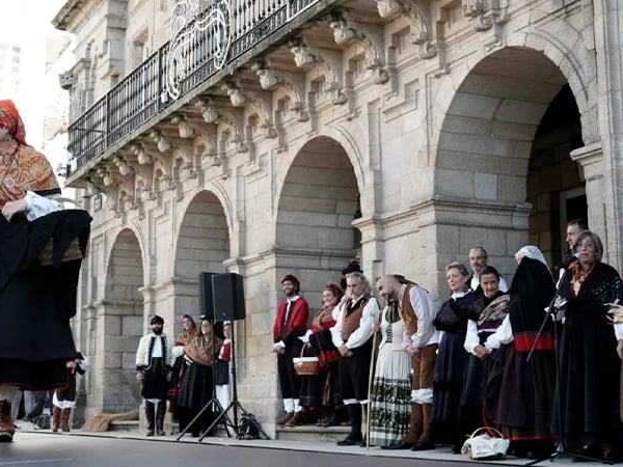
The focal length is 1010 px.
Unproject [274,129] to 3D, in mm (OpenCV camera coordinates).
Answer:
(-479, -1355, 13062)

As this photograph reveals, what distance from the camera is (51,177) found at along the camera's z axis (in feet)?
21.2

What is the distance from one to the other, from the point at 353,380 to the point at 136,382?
9.70m

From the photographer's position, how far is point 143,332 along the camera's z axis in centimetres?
1752

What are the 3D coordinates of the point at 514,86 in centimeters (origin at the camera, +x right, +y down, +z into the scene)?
(200, -145, 1000)

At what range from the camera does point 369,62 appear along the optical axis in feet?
35.7

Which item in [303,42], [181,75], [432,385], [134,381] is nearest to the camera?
[432,385]

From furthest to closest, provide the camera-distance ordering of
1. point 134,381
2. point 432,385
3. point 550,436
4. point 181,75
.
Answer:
point 134,381
point 181,75
point 432,385
point 550,436

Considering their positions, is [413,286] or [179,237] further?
[179,237]

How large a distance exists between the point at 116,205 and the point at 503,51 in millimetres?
10731

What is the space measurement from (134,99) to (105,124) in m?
1.49

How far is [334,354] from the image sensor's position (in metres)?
11.2

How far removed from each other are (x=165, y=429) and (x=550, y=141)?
23.7 ft

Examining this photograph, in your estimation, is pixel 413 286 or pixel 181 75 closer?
pixel 413 286

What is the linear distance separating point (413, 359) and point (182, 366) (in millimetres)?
5997

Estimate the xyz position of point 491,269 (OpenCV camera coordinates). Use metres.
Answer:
(1.49, 0.30, 8.35)

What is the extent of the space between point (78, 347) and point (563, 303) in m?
14.5

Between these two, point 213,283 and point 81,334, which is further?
point 81,334

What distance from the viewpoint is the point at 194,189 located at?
15.6 meters

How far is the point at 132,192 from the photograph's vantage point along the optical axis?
17.8 metres

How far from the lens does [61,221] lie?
6.14 metres

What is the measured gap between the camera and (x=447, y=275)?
918 cm

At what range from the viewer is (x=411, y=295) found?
9.05 metres
